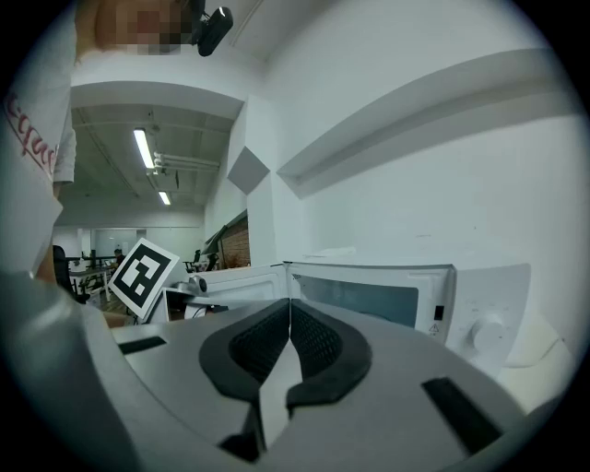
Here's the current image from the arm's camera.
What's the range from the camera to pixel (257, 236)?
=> 893 mm.
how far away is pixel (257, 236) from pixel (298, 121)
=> 712 mm.
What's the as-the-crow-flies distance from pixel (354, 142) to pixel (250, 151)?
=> 544 mm.
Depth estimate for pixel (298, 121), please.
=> 601 mm.
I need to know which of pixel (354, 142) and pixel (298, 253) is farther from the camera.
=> Pixel (298, 253).
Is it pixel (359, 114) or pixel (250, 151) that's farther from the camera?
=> Pixel (250, 151).
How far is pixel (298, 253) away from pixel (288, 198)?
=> 324 mm.
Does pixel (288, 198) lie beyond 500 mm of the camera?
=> Yes.
